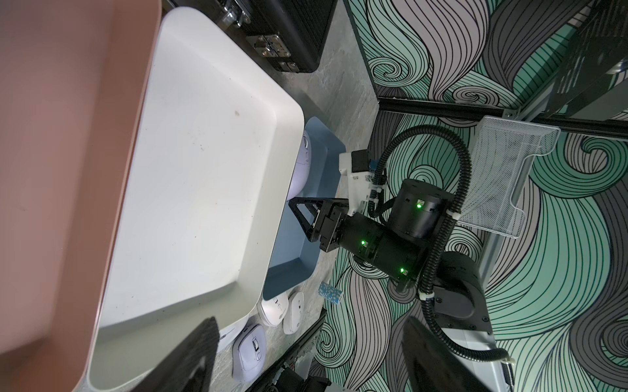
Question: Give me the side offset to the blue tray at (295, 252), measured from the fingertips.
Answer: left: 3.1 centimetres

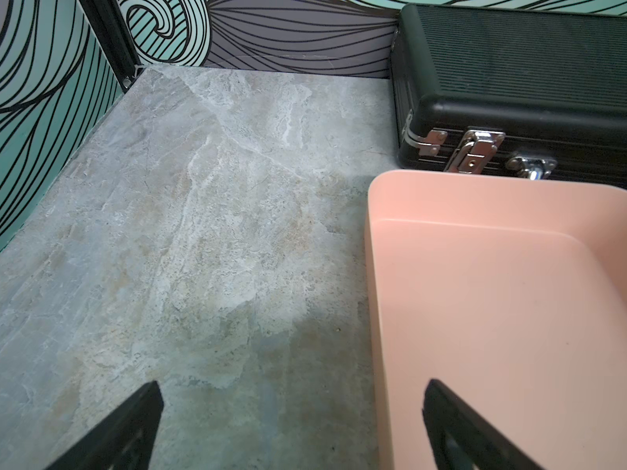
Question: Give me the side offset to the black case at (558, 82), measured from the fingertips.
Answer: right: 21.2 centimetres

